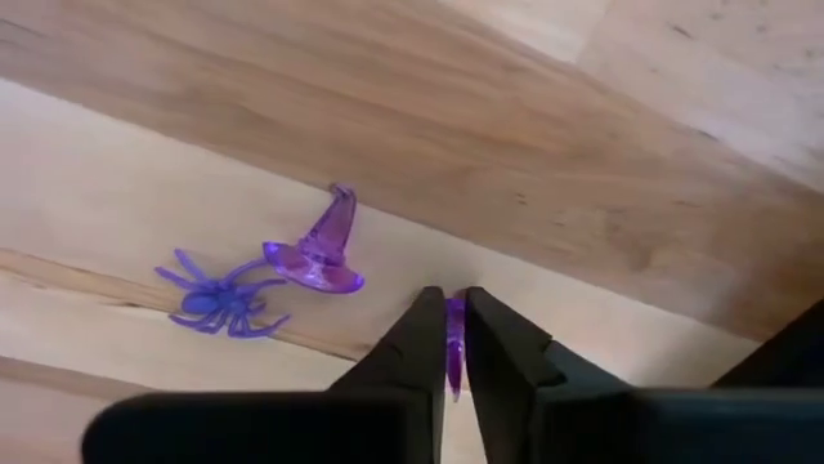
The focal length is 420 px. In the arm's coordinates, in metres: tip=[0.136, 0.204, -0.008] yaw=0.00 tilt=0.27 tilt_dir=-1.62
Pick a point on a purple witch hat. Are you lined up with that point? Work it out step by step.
Purple witch hat: at (319, 251)
Spot straight below the gripper: (460, 299)
Error right in the picture ≈ -0.034 m
Error up in the picture ≈ 0.018 m
Picture right, in the arm's axes = (cos(yaw), sin(yaw)) = (cos(0.00), sin(0.00)) = (1.000, 0.000)
Picture up, in the arm's axes = (-sin(yaw), cos(yaw)) = (0.000, 1.000)
Move = error right × picture right + error up × picture up = -0.034 × (1.000, 0.000) + 0.018 × (0.000, 1.000) = (-0.034, 0.018) m
New position = tip + move = (0.136, 0.204) + (-0.034, 0.018) = (0.102, 0.222) m
Distance to move = √((-0.034)² + 0.018²) = 0.038 m
Lined up (within 0.02 m)? 0.038 ≥ 0.02, so no
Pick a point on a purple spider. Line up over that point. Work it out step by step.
Purple spider: at (215, 299)
Spot straight below the gripper: (460, 299)
Error right in the picture ≈ -0.063 m
Error up in the picture ≈ 0.002 m
Picture right, in the arm's axes = (cos(yaw), sin(yaw)) = (cos(0.00), sin(0.00)) = (1.000, 0.000)
Picture up, in the arm's axes = (-sin(yaw), cos(yaw)) = (0.000, 1.000)
Move = error right × picture right + error up × picture up = -0.063 × (1.000, 0.000) + 0.002 × (0.000, 1.000) = (-0.063, 0.002) m
New position = tip + move = (0.136, 0.204) + (-0.063, 0.002) = (0.073, 0.206) m
Distance to move = √((-0.063)² + 0.002²) = 0.063 m
Lined up before the move (within 0.02 m)? 0.063 ≥ 0.02, so no
